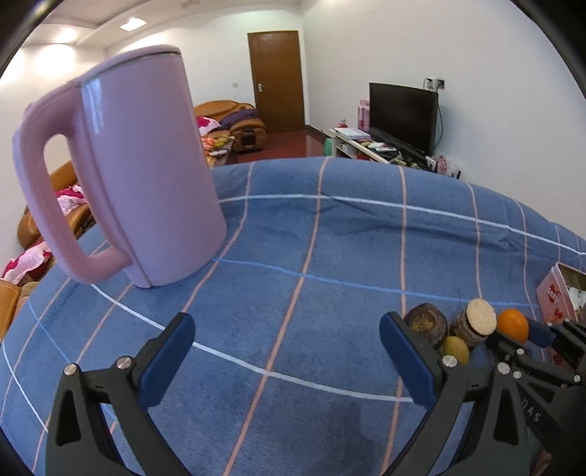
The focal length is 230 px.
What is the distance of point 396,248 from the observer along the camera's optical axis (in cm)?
19.9

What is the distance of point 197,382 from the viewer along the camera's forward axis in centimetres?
12.7

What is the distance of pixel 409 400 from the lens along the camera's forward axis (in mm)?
106

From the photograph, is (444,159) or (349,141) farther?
(349,141)

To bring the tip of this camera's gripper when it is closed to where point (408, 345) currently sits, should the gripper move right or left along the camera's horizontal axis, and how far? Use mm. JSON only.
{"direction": "right", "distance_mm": 50}

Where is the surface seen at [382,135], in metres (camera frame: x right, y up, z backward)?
(0.791, 0.951, -1.554)

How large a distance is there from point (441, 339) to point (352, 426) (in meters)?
0.080

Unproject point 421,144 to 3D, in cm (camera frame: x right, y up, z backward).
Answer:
(89.4, 70.1, -116.3)

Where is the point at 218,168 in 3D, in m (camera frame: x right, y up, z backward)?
(-0.099, 0.120, -0.301)

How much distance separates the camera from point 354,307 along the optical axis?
0.552ft

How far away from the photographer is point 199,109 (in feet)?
9.449

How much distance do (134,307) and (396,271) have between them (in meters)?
0.252

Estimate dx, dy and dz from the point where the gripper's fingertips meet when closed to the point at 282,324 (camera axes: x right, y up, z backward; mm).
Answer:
(-3, -21, -30)

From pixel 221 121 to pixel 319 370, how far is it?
3.466 m

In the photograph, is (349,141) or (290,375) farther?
(349,141)

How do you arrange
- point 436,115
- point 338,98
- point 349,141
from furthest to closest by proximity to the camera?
1. point 338,98
2. point 349,141
3. point 436,115

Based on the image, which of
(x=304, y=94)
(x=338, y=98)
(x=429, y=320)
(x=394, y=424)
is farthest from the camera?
(x=304, y=94)

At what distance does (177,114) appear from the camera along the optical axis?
0.470ft

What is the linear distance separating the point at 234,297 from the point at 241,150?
303.3 centimetres

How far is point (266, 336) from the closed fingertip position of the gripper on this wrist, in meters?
0.039

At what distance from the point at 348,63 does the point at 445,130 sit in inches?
63.66

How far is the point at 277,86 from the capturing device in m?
3.197

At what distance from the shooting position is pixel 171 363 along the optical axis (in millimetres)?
77

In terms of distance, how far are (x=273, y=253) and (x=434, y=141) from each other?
1.469 metres

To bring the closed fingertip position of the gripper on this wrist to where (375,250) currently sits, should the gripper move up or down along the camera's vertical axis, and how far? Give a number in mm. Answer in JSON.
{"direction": "up", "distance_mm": 34}

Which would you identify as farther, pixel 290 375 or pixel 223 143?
pixel 223 143

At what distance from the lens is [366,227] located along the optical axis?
0.212m
